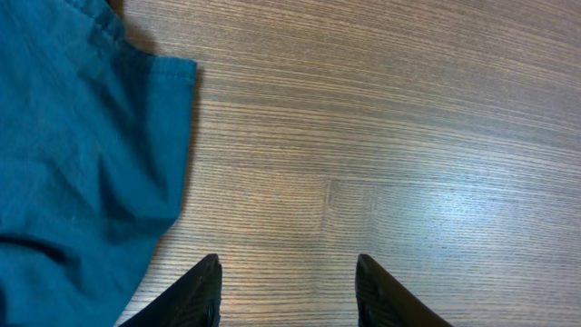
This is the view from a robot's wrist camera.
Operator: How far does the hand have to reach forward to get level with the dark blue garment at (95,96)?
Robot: 76 millimeters
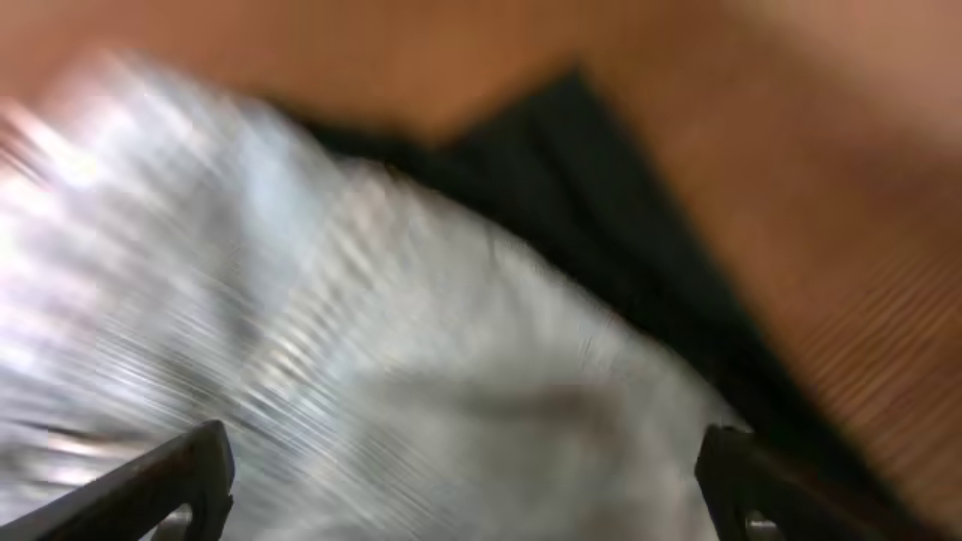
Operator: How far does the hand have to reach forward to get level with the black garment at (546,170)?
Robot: 135 millimeters
